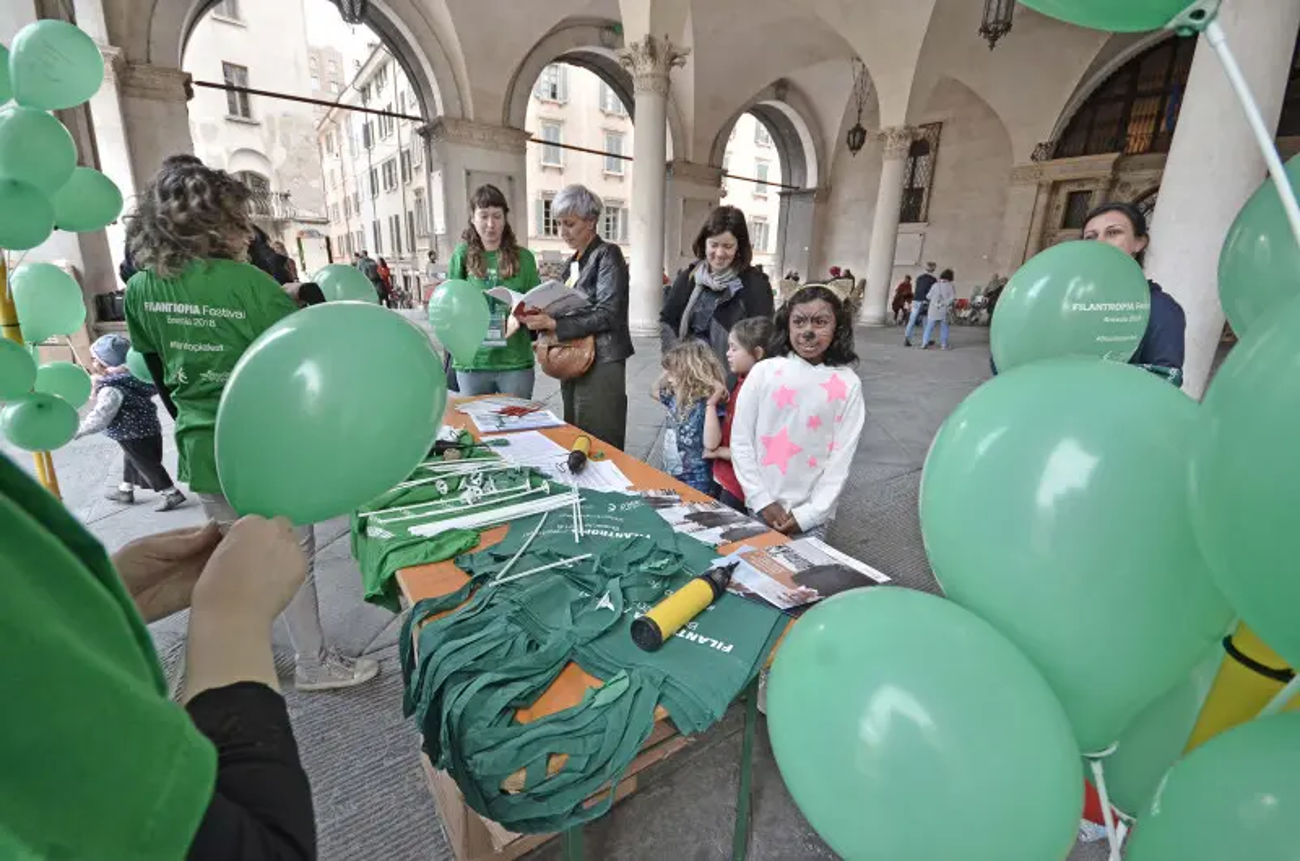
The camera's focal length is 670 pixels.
| the woman with curly hair located at (205, 351) depth value | 1.84 m. |
| estimated depth of point (1161, 648) | 1.00 m. |
| depth reading for the white sneaker located at (335, 673) | 2.23 m. |
| distance from the white sneaker located at (335, 673) to the woman with curly hair located at (205, 351) | 1.11 m. |
